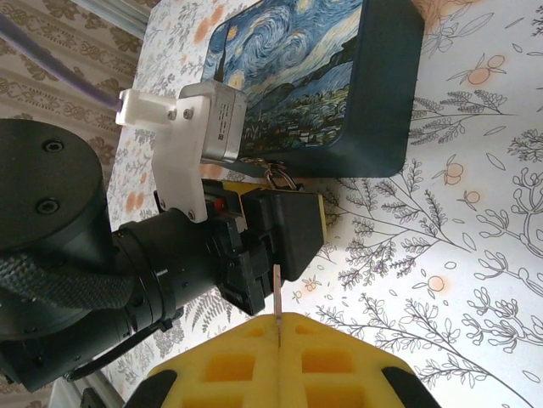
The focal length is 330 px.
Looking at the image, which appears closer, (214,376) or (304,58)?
(214,376)

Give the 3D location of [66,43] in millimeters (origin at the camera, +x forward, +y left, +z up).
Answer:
(694, 440, 339)

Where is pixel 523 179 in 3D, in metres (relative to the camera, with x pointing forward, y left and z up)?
(0.175, -0.134, 0.013)

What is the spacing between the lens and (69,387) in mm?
602

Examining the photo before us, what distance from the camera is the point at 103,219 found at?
114mm

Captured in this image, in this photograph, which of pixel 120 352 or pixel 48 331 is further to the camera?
pixel 120 352

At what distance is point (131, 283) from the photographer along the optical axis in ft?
0.487

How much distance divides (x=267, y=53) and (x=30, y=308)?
20.7 centimetres

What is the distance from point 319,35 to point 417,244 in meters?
0.143

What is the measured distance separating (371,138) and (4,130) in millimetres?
168

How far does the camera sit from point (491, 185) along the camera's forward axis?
185 millimetres

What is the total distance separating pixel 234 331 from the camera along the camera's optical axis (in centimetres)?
8.0

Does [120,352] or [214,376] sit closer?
[214,376]

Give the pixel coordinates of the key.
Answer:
[277, 293]

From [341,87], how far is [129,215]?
0.489 m

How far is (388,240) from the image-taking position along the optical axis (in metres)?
0.223

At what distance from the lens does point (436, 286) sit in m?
0.195

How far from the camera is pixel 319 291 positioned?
10.04 inches
